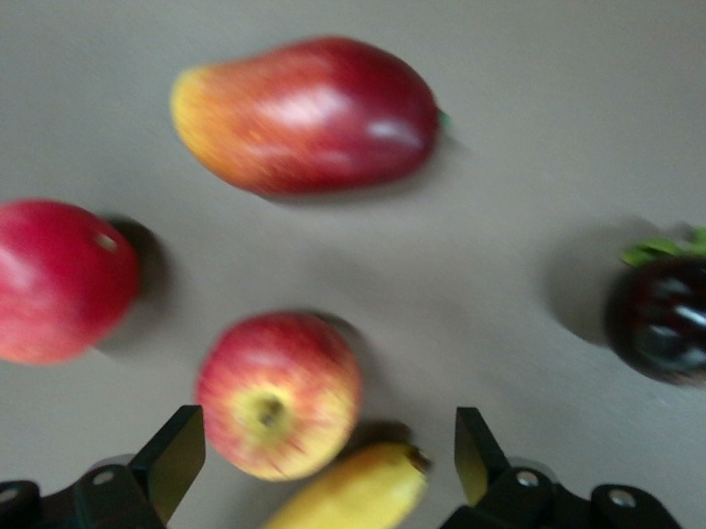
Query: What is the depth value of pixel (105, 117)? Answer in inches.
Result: 9.2 in
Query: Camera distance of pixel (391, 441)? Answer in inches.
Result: 9.3 in
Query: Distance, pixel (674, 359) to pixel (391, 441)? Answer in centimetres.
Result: 14.1 cm
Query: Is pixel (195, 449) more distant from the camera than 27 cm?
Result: no
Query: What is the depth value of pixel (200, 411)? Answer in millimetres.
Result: 149 mm
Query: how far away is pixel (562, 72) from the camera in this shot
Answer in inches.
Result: 8.1 in
